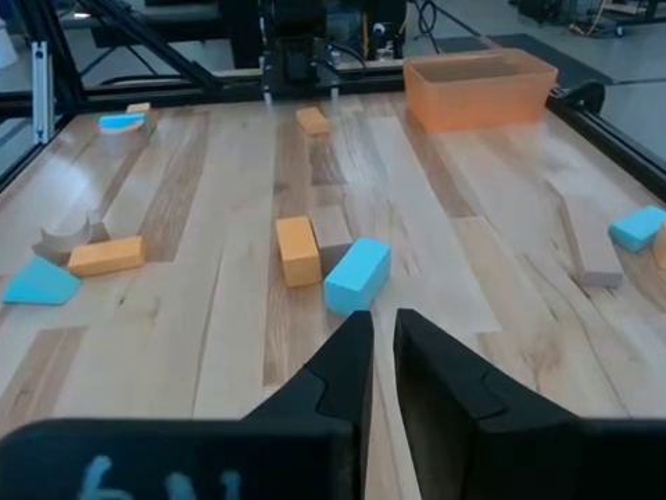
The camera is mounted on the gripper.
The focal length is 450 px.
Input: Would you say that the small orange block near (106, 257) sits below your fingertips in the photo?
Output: No.
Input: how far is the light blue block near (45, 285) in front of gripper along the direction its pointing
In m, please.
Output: Around 0.239 m.
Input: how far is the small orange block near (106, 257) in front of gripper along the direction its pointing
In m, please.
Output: Around 0.272 m.
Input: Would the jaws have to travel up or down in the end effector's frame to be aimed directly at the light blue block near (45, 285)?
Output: Down.
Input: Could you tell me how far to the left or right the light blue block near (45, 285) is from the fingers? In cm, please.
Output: 25.6 cm left.
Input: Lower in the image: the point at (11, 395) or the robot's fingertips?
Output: The point at (11, 395).
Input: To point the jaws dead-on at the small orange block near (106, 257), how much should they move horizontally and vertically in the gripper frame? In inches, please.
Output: 8.6 in left, 3.4 in down.
